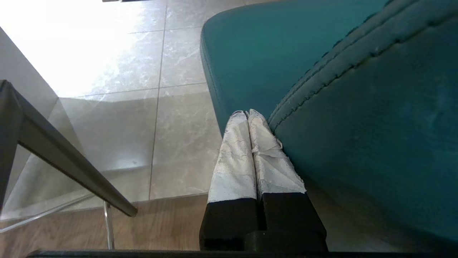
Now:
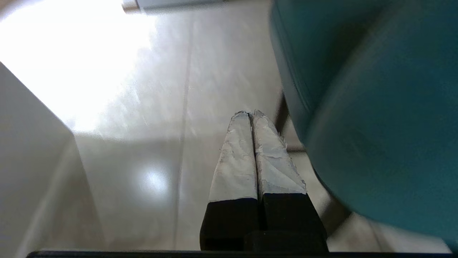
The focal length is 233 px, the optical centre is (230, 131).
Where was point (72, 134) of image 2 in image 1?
[58, 99]
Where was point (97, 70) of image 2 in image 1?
[81, 49]
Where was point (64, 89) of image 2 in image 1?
[51, 65]
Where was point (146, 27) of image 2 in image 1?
[125, 15]
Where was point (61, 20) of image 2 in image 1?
[44, 9]
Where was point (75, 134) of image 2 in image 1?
[61, 98]
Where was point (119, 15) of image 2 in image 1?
[100, 5]
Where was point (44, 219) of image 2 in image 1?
[37, 161]
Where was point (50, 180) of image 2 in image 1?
hidden
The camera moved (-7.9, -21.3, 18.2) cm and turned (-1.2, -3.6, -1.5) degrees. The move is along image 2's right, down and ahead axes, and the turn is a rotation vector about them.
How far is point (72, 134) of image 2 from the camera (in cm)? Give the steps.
Match in image 1: (58, 99)
Lens distortion: small
Corrected for the turn = (58, 99) rotated by (1.2, 3.6, 1.5) degrees = (80, 91)
Disparity in y = 91 − 134 = -43 px
Pixels from centre = 91 − 131 = -40 px
Depth = (focal length × move down − pixels from centre × move ahead) / disparity = (233 × (-21.3) − (-40) × 18.2) / (-43) = (-4962.9 − (-728)) / (-43) = -4234.9 / (-43) = 98.5 cm
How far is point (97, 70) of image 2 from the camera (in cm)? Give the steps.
Match in image 1: (81, 49)
Lens distortion: small
Corrected for the turn = (81, 49) rotated by (1.2, 3.6, 1.5) degrees = (102, 43)
Disparity in y = 43 − 70 = -27 px
Pixels from centre = 43 − 131 = -88 px
Depth = (focal length × move down − pixels from centre × move ahead) / disparity = (233 × (-21.3) − (-88) × 18.2) / (-27) = (-4962.9 − (-1601.6)) / (-27) = -3361.3 / (-27) = 124.5 cm
